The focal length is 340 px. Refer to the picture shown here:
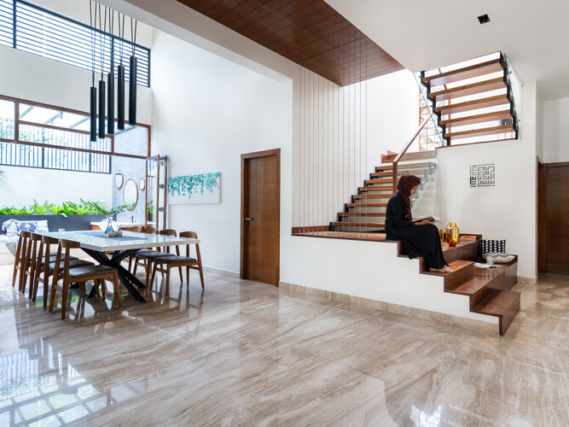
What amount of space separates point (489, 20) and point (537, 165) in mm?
3187

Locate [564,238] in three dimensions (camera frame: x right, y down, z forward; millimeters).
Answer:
(5130, 462, 6019)

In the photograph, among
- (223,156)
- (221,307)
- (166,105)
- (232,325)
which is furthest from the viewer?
(166,105)

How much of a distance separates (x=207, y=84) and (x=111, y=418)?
6073mm

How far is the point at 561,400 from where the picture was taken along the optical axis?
205cm

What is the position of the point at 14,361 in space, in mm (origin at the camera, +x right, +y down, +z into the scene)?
(-2069, 1135, 2695)

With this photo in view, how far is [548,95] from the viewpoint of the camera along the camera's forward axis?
583 centimetres

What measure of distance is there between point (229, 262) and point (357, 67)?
3997mm

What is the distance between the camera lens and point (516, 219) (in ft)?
18.1

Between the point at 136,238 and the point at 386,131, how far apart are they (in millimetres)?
5606

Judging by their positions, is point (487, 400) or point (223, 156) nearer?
point (487, 400)

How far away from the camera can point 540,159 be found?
5.84 m

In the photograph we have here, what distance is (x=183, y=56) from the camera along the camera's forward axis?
7462 millimetres

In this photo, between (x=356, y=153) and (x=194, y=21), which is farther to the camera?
(x=356, y=153)

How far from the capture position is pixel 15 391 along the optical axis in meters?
2.25

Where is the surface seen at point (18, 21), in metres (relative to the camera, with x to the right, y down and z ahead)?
(-5.33, -3.84, 7.05)

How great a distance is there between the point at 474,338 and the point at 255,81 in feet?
16.2

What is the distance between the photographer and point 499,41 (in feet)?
13.6

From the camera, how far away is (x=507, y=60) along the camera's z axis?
4.62 meters

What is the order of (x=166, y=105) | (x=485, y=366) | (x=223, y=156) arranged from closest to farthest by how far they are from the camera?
(x=485, y=366) → (x=223, y=156) → (x=166, y=105)

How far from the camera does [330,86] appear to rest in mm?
6037

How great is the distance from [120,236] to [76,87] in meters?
4.52

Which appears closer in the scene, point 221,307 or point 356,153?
point 221,307
